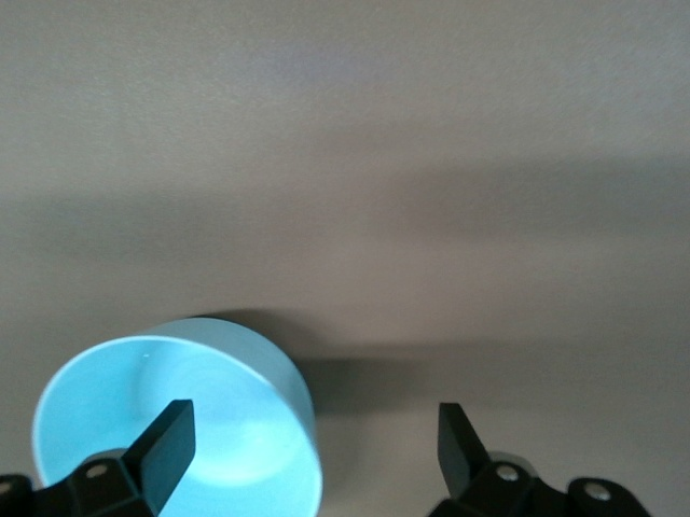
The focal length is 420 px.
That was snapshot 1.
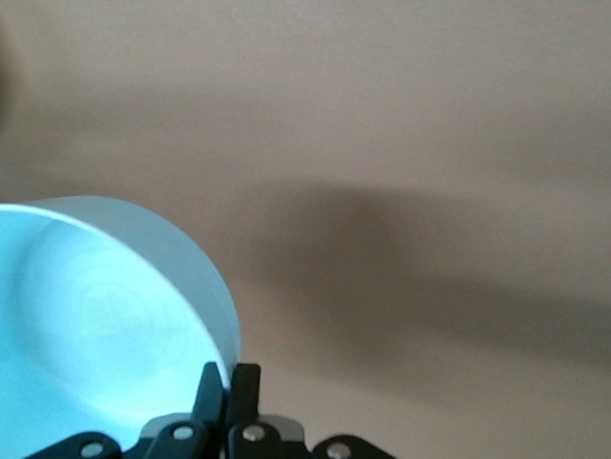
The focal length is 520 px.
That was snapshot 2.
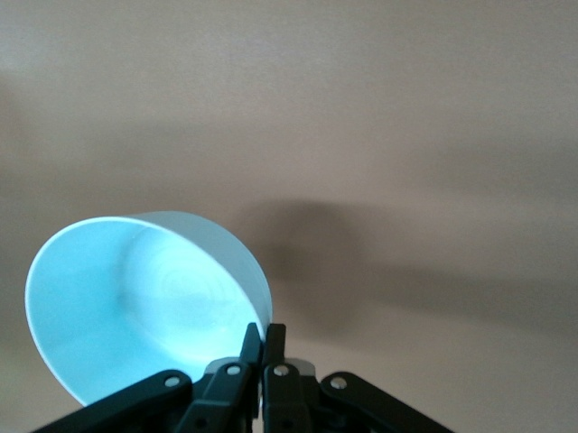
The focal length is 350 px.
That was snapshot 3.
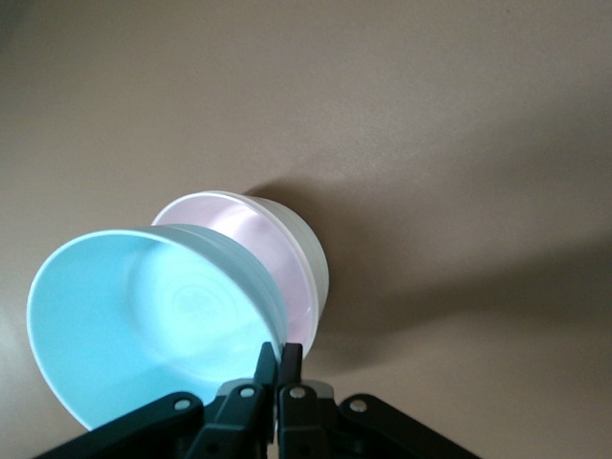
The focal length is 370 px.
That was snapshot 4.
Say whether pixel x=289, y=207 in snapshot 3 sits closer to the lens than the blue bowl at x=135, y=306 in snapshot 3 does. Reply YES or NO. NO.
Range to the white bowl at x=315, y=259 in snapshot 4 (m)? Approx. 0.219m.
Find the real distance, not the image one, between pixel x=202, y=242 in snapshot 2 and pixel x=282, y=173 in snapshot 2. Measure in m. Approx. 0.072m.
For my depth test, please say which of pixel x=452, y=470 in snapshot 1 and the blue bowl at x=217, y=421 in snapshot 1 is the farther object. The blue bowl at x=217, y=421 in snapshot 1.
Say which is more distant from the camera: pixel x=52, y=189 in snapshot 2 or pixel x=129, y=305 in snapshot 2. Pixel x=52, y=189 in snapshot 2.
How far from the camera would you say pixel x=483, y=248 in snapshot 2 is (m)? Approx. 0.267m.
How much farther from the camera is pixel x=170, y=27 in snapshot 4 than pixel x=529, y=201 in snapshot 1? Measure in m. 0.080m.
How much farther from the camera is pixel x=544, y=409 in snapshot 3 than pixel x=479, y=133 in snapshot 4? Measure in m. 0.062m.
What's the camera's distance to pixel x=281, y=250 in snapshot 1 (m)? Approx. 0.184m.
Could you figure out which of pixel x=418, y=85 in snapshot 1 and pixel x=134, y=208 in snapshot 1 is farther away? Pixel x=134, y=208 in snapshot 1.
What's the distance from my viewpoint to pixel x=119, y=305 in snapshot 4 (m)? Approx. 0.188m.
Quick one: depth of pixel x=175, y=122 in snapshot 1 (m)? Approx. 0.174m.
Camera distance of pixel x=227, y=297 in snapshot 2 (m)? Approx. 0.163m.
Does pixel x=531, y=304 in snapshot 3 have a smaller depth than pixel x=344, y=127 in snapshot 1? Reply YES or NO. NO.
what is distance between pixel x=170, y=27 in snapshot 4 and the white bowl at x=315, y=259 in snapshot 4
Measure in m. Approx. 0.186m.
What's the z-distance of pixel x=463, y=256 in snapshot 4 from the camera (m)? Approx. 0.203m.
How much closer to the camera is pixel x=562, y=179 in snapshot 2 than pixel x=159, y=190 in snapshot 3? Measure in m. 0.044m.
